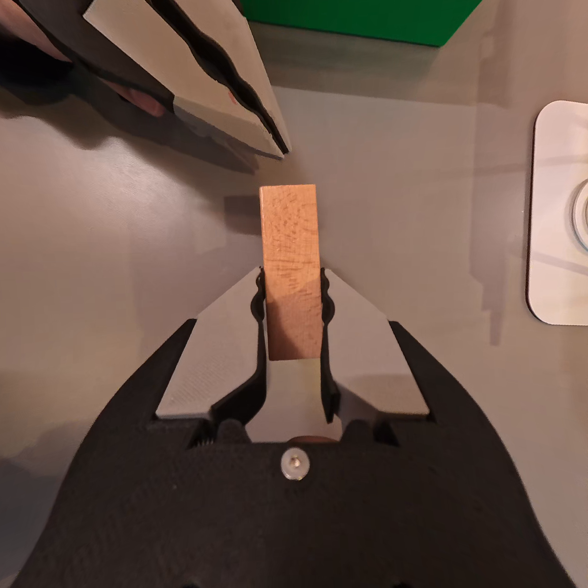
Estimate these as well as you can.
camera to point (542,346) distance pls
25.4 cm.
Need depth of point (543,46) from the camera.
25.2 cm.
What is the depth value of point (99,148)?
20.7 cm.
